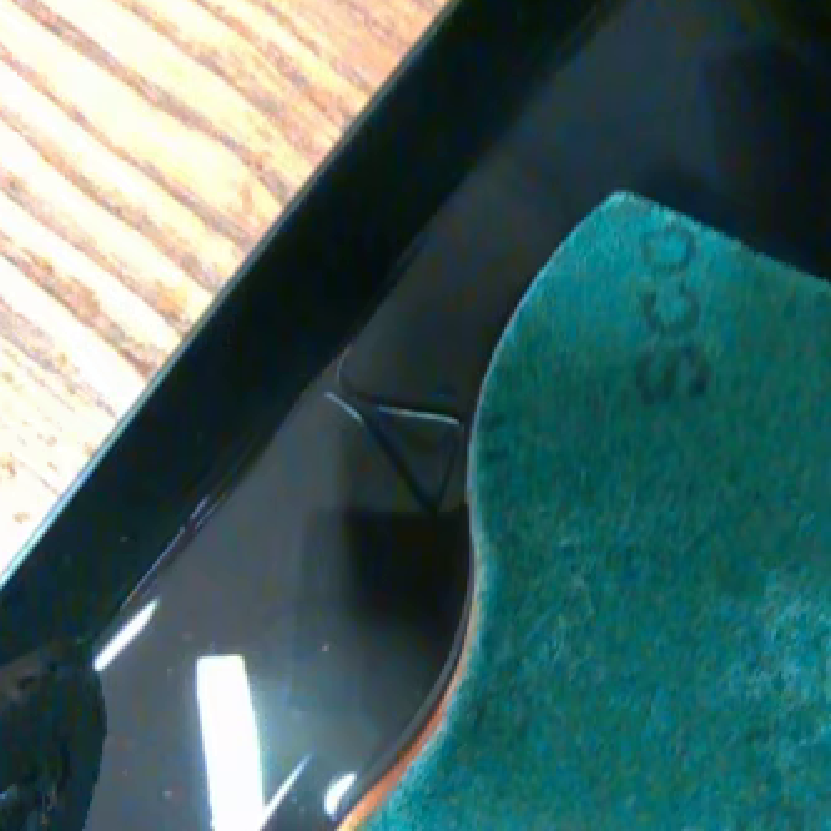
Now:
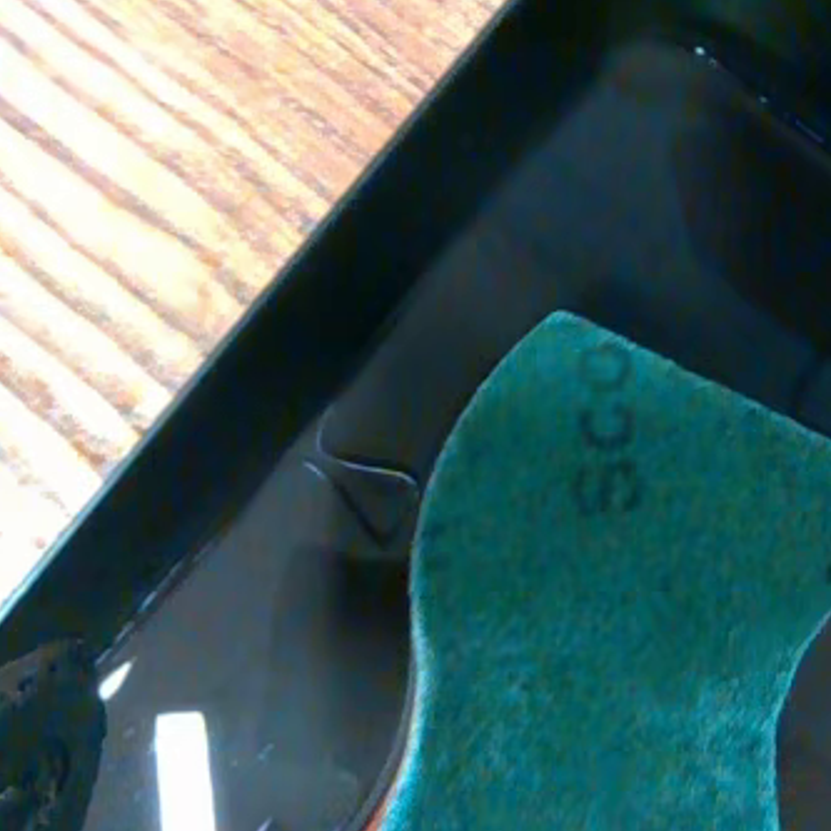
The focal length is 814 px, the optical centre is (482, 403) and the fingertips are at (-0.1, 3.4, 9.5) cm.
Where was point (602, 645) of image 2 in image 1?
[667, 535]
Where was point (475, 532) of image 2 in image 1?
[535, 422]
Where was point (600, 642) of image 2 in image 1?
[664, 531]
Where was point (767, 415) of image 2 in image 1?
out of view
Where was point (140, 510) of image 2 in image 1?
[175, 429]
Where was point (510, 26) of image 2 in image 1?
out of view
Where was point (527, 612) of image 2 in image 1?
[590, 502]
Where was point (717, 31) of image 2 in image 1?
out of view
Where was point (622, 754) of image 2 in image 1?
[687, 645]
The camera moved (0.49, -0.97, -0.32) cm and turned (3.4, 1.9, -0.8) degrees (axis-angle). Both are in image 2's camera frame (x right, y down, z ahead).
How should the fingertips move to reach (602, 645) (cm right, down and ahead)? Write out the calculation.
Same point in image 1: (667, 535)
Lens distortion: small
Corrected for the turn = (667, 535) rotated by (-3.4, -1.9, 0.8) degrees = (639, 586)
Parallax in y = 586 - 645 = -59 px
Pixels from centre = 586 - 403 = 183 px
Depth = (focal length * move down - pixels from centre * move ahead) / parallax = (814 * (-0.97) - 183 * (-0.32)) / (-59) = (-789.58 - (-58.56)) / (-59) = -731.02 / (-59) = 12.4 cm
Right of the camera = (x - centre x) * depth / focal length = (602 - 482) * 12.4 / 814 = 1.8 cm
Down from the camera = (y - centre y) * depth / focal length = (645 - 403) * 12.4 / 814 = 3.7 cm
From the fingertips = (right, down, depth) - fingertips = (1.8, 3.7, 12.4) - (-0.1, 3.4, 9.5) = (1.9, 0.3, 2.9) cm
Is that point where the fingertips would close? no
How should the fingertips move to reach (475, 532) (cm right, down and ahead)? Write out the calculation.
Same point in image 1: (535, 422)
Lens distortion: small
Corrected for the turn = (535, 422) rotated by (-3.4, -1.9, 0.8) degrees = (507, 471)
Parallax in y = 471 - 532 = -61 px
Pixels from centre = 471 - 403 = 68 px
Depth = (focal length * move down - pixels from centre * move ahead) / parallax = (814 * (-0.97) - 68 * (-0.32)) / (-61) = (-789.58 - (-21.76)) / (-61) = -767.82 / (-61) = 12.6 cm
Right of the camera = (x - centre x) * depth / focal length = (475 - 482) * 12.6 / 814 = -0.1 cm
Down from the camera = (y - centre y) * depth / focal length = (532 - 403) * 12.6 / 814 = 2.0 cm
From the fingertips = (right, down, depth) - fingertips = (-0.1, 2.0, 12.6) - (-0.1, 3.4, 9.5) = (0.0, -1.4, 3.1) cm
Is that point where the fingertips would close? no
